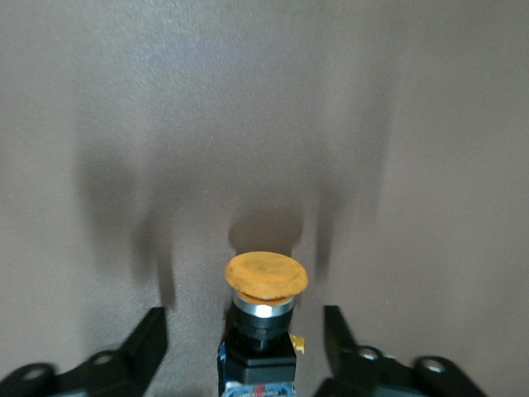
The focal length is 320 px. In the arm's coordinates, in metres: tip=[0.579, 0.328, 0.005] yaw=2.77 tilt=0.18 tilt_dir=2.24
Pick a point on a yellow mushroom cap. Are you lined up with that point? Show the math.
Yellow mushroom cap: pixel (266, 275)
Where the gripper would land: (245, 316)
Gap right in the picture ≈ 0.009 m
Gap up in the picture ≈ 0.029 m
Picture right, in the arm's axes = (cos(yaw), sin(yaw)) = (cos(2.77), sin(2.77)) = (-0.932, 0.363)
Picture up, in the arm's axes = (-sin(yaw), cos(yaw)) = (-0.363, -0.932)
Move = gap right × picture right + gap up × picture up = 0.009 × (-0.932, 0.363) + 0.029 × (-0.363, -0.932) = (-0.019, -0.024) m
Target = tip + move = (0.579, 0.328) + (-0.019, -0.024) = (0.560, 0.304) m
Distance to move = √((-0.019)² + (-0.024)²) = 0.031 m
Lined up (within 0.02 m)? 0.031 ≥ 0.02, so no
